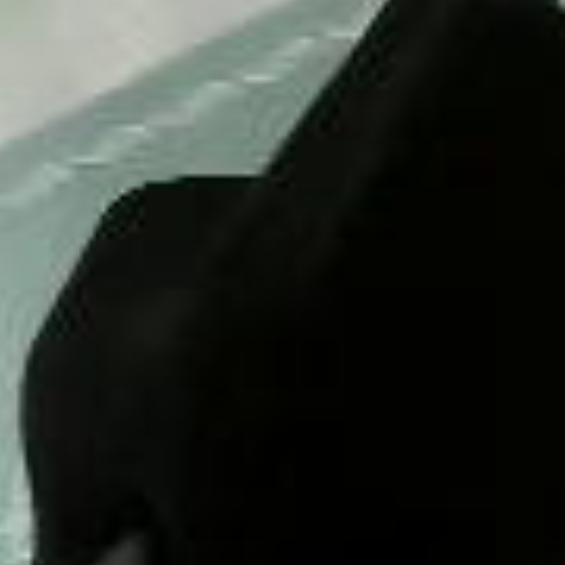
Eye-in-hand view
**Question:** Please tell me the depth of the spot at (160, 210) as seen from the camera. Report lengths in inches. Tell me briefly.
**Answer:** 21.4 in.

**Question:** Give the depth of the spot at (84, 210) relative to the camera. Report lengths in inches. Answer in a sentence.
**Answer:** It's roughly 21.6 in from the lens.

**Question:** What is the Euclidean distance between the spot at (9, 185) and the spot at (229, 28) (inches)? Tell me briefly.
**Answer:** Around 4.1 in, point to point.

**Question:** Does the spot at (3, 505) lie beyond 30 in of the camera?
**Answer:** No.

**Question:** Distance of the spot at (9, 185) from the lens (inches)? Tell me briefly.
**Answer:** Roughly 21.8 in.

